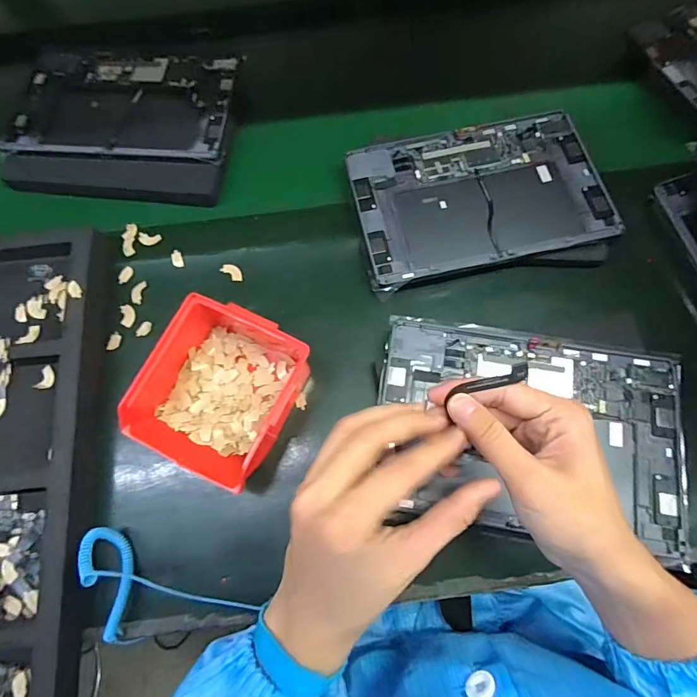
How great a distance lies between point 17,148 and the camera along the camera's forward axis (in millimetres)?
483

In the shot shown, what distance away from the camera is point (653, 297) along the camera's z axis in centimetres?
43.8

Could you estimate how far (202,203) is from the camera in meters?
0.484

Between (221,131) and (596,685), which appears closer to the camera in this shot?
(596,685)

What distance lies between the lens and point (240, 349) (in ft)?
1.406

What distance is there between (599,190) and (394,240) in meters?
0.222

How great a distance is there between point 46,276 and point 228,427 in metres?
0.253

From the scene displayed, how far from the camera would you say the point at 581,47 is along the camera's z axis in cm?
69.7

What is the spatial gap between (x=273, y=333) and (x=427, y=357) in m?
0.142

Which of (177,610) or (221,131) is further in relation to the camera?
(221,131)

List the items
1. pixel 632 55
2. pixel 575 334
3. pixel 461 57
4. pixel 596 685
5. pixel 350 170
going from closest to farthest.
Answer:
pixel 596 685
pixel 575 334
pixel 350 170
pixel 632 55
pixel 461 57

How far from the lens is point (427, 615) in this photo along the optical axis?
454 millimetres

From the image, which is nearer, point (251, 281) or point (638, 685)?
point (638, 685)

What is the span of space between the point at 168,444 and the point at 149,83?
43.4 cm

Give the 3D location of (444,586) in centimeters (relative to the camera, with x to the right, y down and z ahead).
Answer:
(8.2, 20.4, 37.2)

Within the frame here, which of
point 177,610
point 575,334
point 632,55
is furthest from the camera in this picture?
point 632,55

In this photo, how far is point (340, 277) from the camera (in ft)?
1.509

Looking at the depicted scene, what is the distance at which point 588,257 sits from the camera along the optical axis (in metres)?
0.442

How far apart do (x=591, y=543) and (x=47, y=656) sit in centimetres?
39.5

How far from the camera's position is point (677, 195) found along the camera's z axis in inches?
17.73

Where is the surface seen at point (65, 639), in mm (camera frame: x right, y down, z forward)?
(-223, 229, 342)

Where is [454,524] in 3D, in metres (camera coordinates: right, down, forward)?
(0.060, 0.099, 0.246)

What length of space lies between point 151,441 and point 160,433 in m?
0.013
